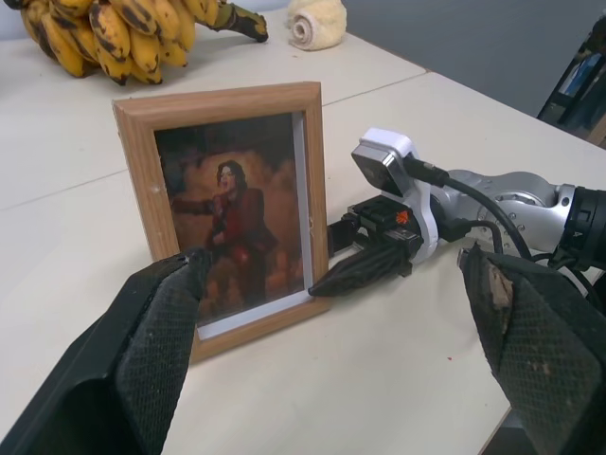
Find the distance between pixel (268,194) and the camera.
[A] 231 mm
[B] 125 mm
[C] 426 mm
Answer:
A
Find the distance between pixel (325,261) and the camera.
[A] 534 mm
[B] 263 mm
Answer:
B
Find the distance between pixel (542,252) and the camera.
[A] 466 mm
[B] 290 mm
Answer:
B
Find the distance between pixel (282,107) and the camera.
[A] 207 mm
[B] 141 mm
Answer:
A
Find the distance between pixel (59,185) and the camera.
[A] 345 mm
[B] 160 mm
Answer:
A
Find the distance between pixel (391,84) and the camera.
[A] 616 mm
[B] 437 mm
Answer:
A
